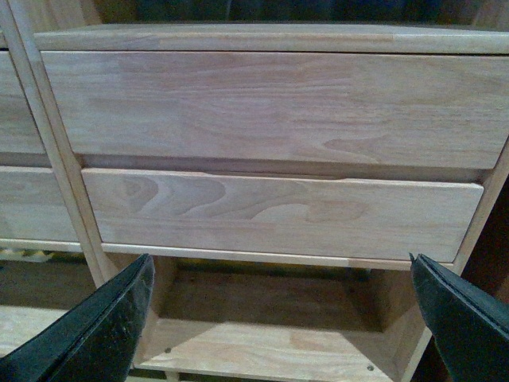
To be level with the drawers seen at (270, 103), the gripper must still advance 300 mm.
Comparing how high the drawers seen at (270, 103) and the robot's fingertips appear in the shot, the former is higher.
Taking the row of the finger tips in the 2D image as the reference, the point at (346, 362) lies below it.
